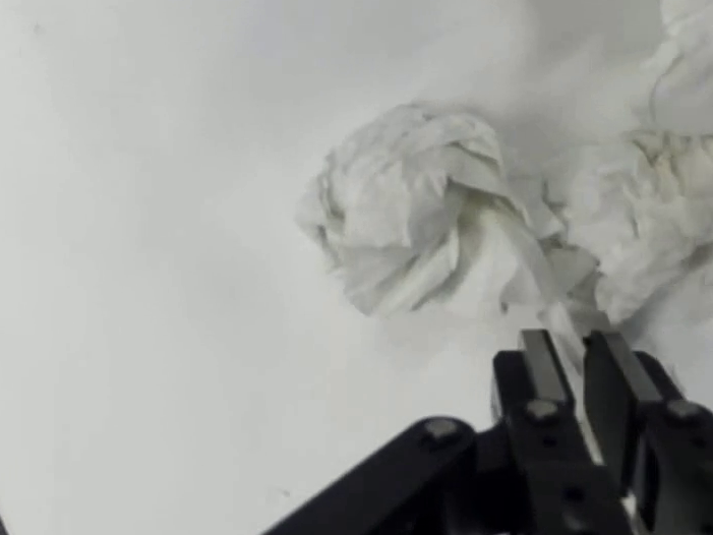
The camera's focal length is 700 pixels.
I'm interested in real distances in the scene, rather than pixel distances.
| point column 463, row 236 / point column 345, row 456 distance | 3.4 in |
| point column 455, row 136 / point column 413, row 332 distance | 2.5 in |
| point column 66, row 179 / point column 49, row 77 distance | 0.9 in |
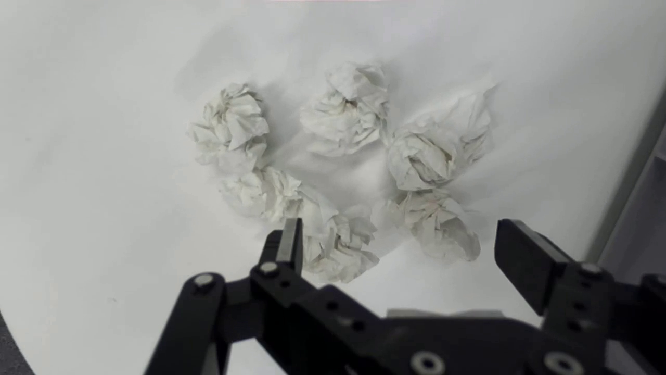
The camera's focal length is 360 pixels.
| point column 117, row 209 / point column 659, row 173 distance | 14.2 in |
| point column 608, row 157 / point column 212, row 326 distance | 11.1 in |
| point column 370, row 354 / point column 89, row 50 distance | 8.2 in |
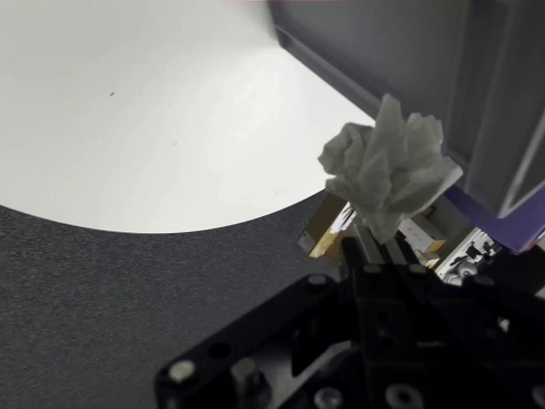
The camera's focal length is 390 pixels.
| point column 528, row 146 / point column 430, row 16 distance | 5.0 in |
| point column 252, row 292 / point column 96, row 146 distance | 89.4 in |
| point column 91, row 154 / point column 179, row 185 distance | 6.3 in |
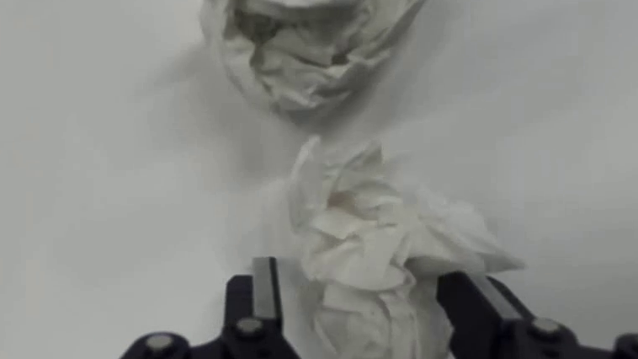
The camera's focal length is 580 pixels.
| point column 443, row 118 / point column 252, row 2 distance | 2.7 in |
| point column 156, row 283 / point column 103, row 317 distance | 0.8 in |
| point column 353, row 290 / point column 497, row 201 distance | 2.0 in |
